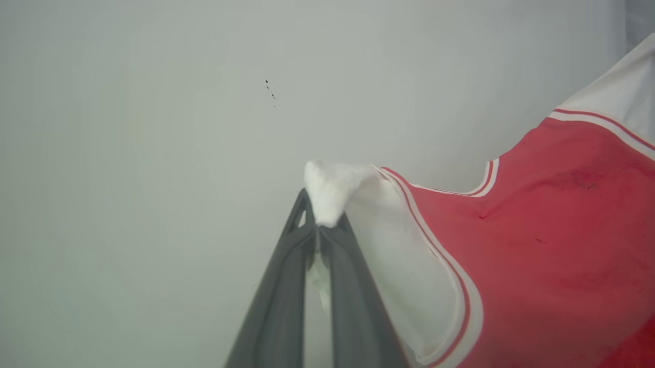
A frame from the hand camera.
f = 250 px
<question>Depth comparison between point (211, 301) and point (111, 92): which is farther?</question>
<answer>Point (211, 301).</answer>
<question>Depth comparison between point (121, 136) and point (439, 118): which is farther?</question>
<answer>Point (439, 118).</answer>
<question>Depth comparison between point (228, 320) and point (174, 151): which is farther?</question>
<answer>Point (228, 320).</answer>
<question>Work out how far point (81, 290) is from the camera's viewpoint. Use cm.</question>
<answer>Approximately 43.3 centimeters.</answer>
